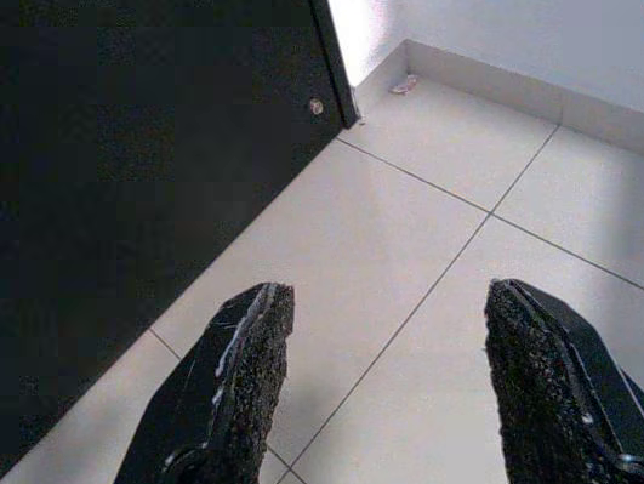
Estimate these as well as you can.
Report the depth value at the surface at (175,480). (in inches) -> 2.5 inches
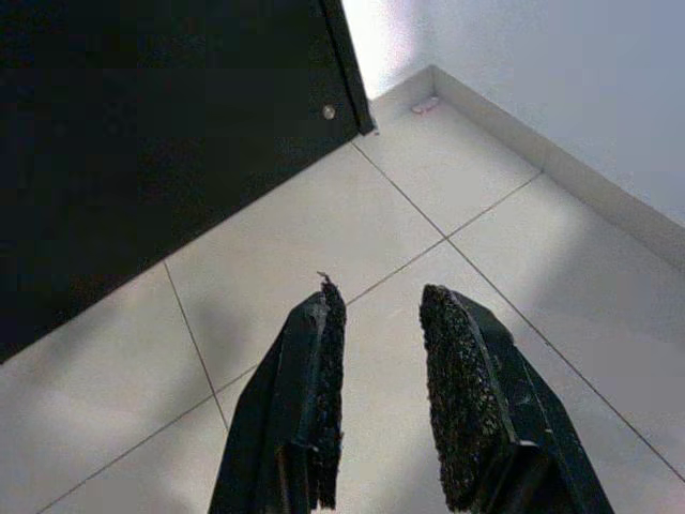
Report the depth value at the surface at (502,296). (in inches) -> 32.7 inches
